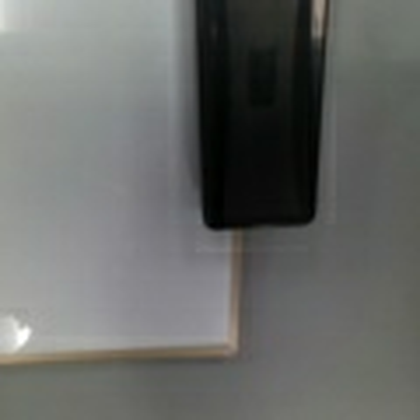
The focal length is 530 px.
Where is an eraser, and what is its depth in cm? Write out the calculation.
Pixel: (257, 113)
Edges: (201, 113), (320, 113)
Apparent size = 320 − 201 = 119 px
True size ≈ 4.7 cm
Depth = focal length × true size / apparent size = 530 × 4.7 / 119 = 20.9 cm
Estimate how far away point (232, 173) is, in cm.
21.6
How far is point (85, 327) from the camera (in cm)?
27.2
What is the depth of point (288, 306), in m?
0.28
